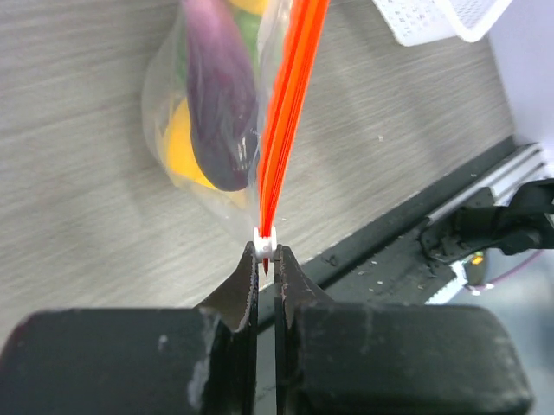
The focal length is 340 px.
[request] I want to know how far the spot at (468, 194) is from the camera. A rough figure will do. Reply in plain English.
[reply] The spot at (468, 194) appears at a camera distance of 0.55 m.
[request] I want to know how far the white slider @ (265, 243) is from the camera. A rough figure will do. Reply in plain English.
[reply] The white slider @ (265, 243) appears at a camera distance of 0.14 m.
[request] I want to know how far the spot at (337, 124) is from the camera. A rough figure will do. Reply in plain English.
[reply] The spot at (337, 124) appears at a camera distance of 0.44 m.
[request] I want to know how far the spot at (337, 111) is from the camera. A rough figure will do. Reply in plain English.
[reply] The spot at (337, 111) appears at a camera distance of 0.44 m.
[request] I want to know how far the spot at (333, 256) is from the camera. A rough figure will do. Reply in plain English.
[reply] The spot at (333, 256) appears at a camera distance of 0.43 m.
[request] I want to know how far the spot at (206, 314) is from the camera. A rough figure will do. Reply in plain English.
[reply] The spot at (206, 314) appears at a camera distance of 0.03 m.
